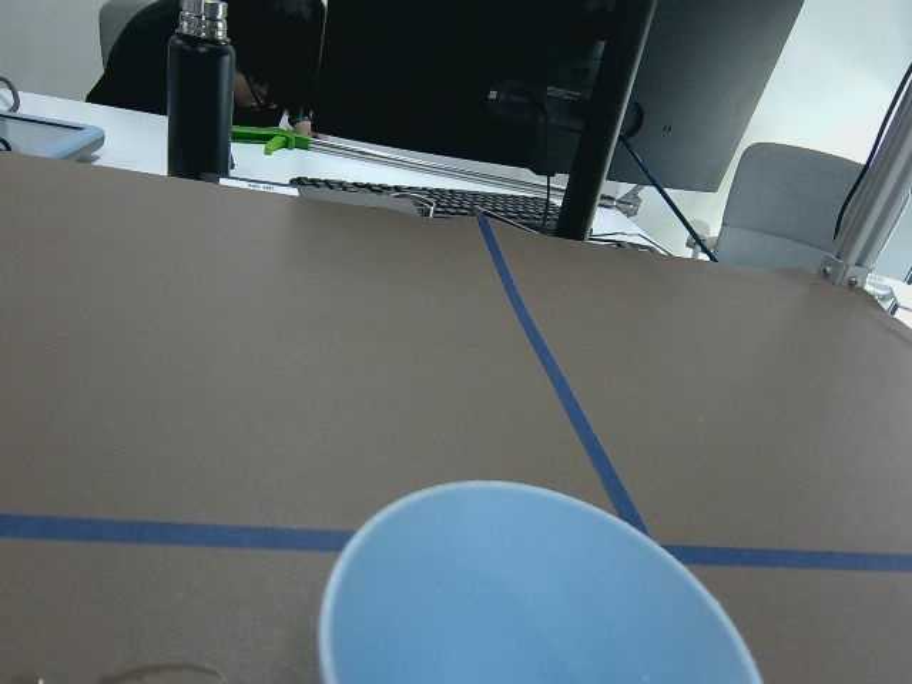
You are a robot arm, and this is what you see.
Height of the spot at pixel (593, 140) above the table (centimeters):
8.2
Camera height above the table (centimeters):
17.6
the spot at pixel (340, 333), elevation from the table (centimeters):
0.0
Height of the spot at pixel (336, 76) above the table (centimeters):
8.9
